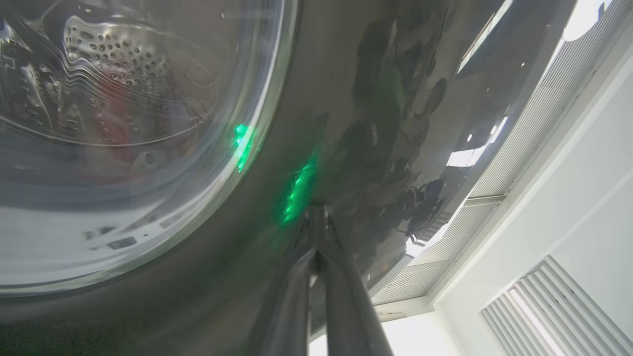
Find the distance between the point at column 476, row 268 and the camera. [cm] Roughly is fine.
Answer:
Its depth is about 218 centimetres.
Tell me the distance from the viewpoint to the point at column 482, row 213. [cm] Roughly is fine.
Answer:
209 centimetres.
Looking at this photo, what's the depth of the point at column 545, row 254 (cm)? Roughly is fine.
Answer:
The point at column 545, row 254 sits about 174 centimetres away.
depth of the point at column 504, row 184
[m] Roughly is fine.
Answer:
The camera is 1.97 metres from the point at column 504, row 184.
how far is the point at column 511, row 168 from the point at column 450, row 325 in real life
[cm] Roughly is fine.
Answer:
About 164 centimetres apart.
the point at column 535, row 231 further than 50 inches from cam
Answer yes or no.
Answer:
yes
